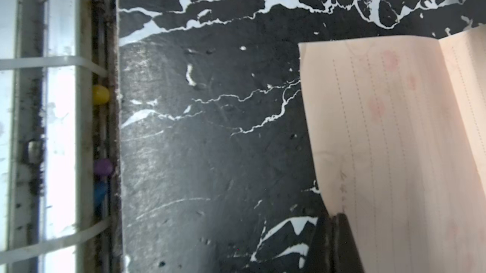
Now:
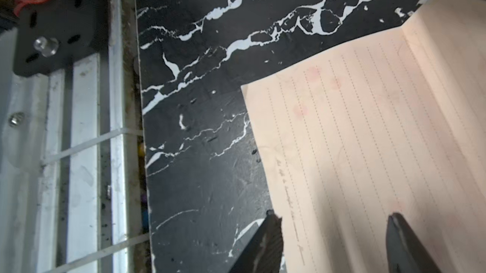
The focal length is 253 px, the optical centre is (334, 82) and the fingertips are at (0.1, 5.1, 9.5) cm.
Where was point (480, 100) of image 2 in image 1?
out of view
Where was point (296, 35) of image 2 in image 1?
[352, 16]
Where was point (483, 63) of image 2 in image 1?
out of view
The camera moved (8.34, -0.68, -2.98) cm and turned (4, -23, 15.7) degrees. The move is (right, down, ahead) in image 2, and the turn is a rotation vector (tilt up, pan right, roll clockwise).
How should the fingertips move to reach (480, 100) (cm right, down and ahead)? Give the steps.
Same point in image 1: out of view, so can't triangulate
Estimated depth ≈ 12.4 cm
Right of the camera = (x - centre x) · depth / focal length = (480 - 334) · 12.4 / 253 = 7.2 cm
Down from the camera = (y - centre y) · depth / focal length = (100 - 82) · 12.4 / 253 = 0.9 cm
From the fingertips = (right, down, depth) - fingertips = (7.2, 0.9, 12.4) - (0.1, 5.1, 9.5) = (7.1, -4.2, 2.9) cm
Between the fingers? no
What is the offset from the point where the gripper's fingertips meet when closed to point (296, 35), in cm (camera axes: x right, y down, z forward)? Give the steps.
Same point in image 1: (352, 16)
Lens distortion: small
Corrected for the turn = (352, 16) rotated by (-4, 23, -15.7) degrees = (442, 12)
Disparity in x = 442 - 296 = 146 px
Pixels from centre = 442 - 334 = 108 px
Depth = (focal length · move right - pixels from centre · move ahead) / disparity = (253 · 8.34 - 108 · (-2.98)) / 146 = (2110.02 - (-321.84)) / 146 = 2431.86 / 146 = 16.7 cm
Right of the camera ≈ -2.5 cm
Down from the camera ≈ -2.9 cm
From the fingertips = (right, down, depth) - fingertips = (-2.5, -2.9, 16.7) - (0.1, 5.1, 9.5) = (-2.6, -8.0, 7.2) cm
Between the fingers? no
